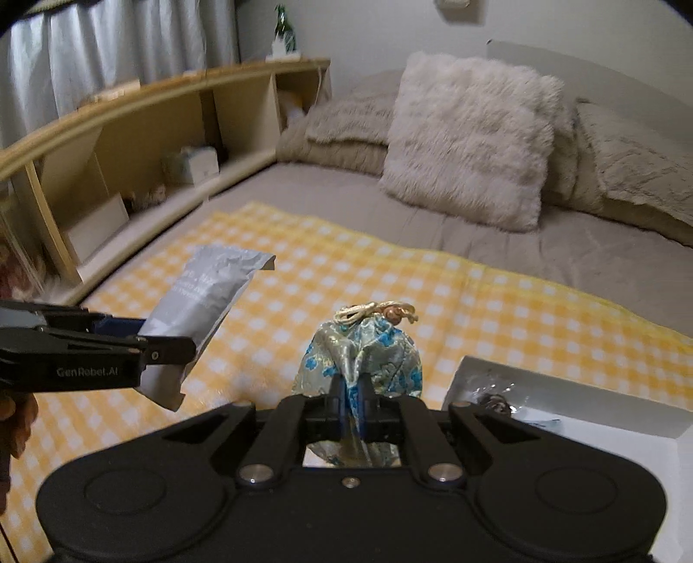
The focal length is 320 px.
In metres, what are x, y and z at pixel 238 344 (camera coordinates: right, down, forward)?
(-0.142, 0.054, 0.378)

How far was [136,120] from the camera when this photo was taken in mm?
608

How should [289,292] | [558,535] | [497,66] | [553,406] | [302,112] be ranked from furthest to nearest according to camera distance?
[302,112]
[497,66]
[289,292]
[553,406]
[558,535]

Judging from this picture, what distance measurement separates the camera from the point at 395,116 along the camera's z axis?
24.83 inches

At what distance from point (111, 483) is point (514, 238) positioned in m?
0.63

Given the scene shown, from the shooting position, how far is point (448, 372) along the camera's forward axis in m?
0.34

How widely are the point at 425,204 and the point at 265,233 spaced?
325 mm

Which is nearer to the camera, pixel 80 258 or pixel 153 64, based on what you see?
pixel 80 258

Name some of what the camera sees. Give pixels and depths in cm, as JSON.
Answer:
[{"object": "white box", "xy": [576, 407], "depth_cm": 25.9}, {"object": "blue-and-silver brocade drawstring bag", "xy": [368, 351], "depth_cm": 12.9}, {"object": "cloth", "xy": [477, 299], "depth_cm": 42.3}, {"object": "pouch", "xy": [204, 299], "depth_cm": 20.3}]

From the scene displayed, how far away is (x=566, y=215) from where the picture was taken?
620mm

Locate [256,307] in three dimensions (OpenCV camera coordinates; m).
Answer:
(-0.132, 0.009, 0.427)

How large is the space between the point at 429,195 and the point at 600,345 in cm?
42.6

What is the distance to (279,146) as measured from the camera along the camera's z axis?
32.93 inches

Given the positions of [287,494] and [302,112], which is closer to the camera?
[287,494]

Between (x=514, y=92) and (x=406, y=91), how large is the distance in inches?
9.43

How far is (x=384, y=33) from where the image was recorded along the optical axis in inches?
32.04

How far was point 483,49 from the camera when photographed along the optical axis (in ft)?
2.40

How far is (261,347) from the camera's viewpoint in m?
0.38
